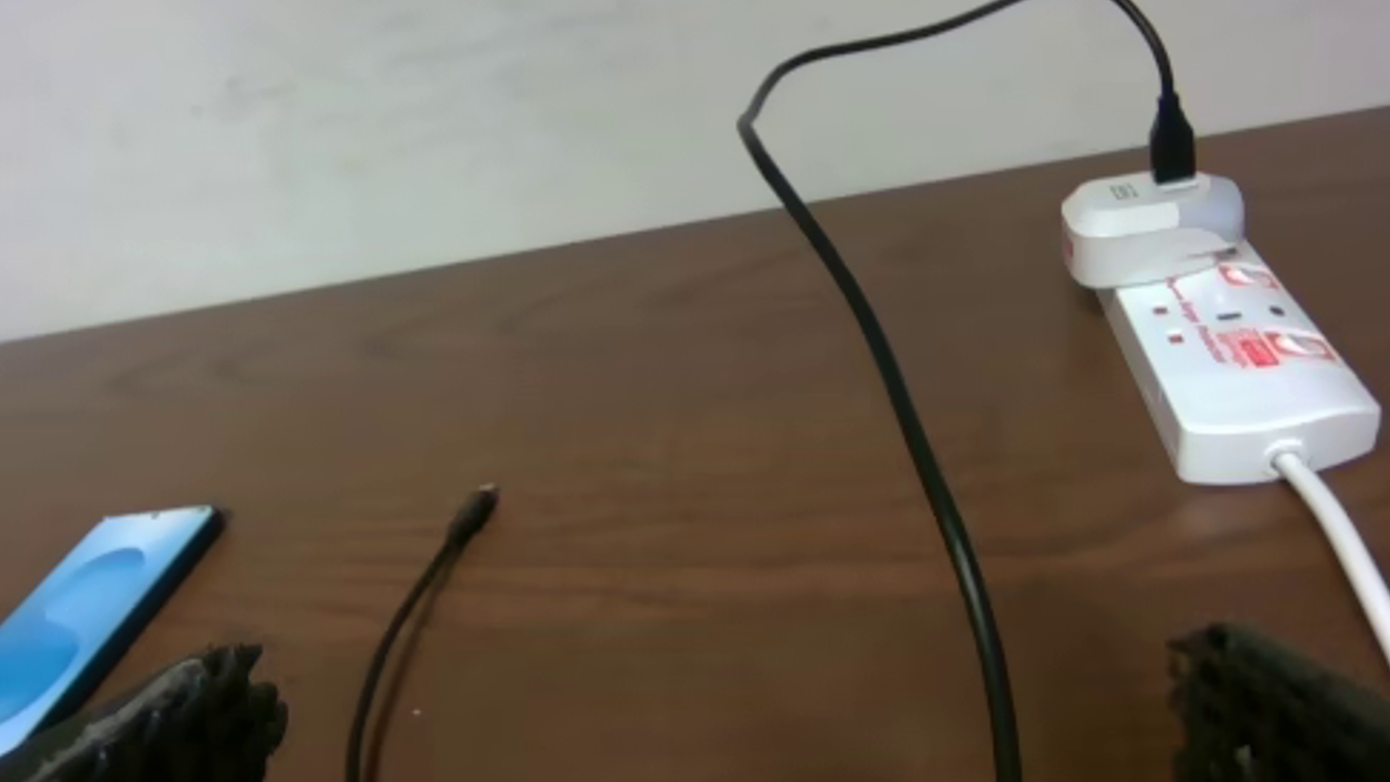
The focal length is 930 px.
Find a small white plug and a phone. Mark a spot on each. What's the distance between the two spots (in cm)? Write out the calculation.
Small white plug: pixel (1148, 232), depth ≈ 37.9 cm
Phone: pixel (52, 649), depth ≈ 38.1 cm
Gap in the image plane ≈ 48.5 cm
Depth gap = 38.1 - 37.9 = 0.2 cm
Distance = √(gap in the image plane² + depth gap²) = √(48.5² + 0.2²) = 48.5 cm
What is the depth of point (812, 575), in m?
0.33
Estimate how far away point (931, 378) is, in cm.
41.4
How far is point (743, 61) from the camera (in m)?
0.56
